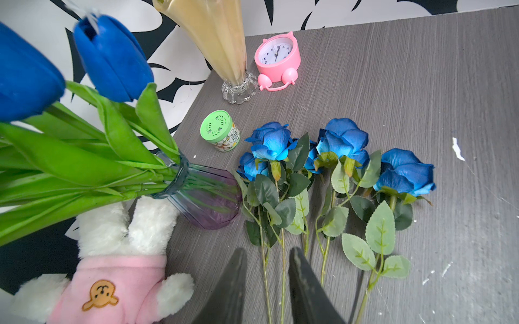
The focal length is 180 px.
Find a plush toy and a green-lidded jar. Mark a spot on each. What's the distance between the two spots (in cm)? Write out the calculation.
Plush toy: pixel (117, 289), depth ≈ 24.6 cm
Green-lidded jar: pixel (219, 131), depth ≈ 35.3 cm
Offset in the image plane ≈ 24.3 cm
Depth offset = 35.3 − 24.6 = 10.7 cm
Total distance = √(offset in the image plane² + depth offset²) = √(24.3² + 10.7²) = 26.6 cm
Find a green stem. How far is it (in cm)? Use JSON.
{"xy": [325, 257], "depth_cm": 22.1}
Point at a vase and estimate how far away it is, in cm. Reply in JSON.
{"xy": [202, 191], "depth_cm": 24.1}
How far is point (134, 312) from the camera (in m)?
0.244
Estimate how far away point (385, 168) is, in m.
0.226
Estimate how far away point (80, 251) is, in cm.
27.4
